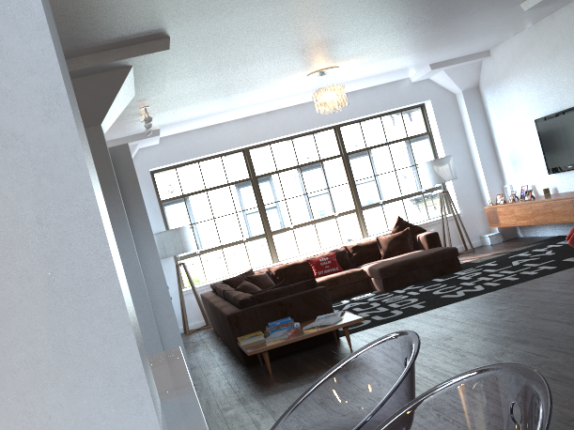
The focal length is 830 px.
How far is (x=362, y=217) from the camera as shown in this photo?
13.7m

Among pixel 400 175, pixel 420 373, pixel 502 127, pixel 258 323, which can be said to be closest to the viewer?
pixel 420 373

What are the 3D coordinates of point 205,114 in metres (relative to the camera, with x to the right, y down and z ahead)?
(-1.13, -1.40, 11.68)

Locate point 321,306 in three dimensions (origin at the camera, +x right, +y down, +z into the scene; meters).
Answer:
(0.35, 0.92, 8.38)

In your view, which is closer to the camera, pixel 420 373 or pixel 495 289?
pixel 420 373

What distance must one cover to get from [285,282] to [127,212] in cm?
180

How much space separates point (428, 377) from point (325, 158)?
8250mm

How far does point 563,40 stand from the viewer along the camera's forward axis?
1071 cm

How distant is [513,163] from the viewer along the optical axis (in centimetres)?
1301

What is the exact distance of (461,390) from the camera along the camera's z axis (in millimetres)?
1541

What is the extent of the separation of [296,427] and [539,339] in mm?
4259

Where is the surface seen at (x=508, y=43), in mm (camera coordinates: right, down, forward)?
(3261, -2521, 12165)

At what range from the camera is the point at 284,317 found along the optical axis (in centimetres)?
830

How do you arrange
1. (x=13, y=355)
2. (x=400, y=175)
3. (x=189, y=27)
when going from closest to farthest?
(x=13, y=355)
(x=189, y=27)
(x=400, y=175)

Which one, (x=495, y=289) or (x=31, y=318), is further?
(x=495, y=289)

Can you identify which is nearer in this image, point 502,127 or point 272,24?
point 272,24

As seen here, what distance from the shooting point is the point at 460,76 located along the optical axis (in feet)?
43.5

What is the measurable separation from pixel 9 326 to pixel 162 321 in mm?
5892

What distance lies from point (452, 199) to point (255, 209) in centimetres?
332

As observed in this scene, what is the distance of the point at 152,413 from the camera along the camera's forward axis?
2289 millimetres

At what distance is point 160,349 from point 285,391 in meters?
1.39

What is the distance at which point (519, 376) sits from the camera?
1.40m

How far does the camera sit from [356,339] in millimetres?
8100
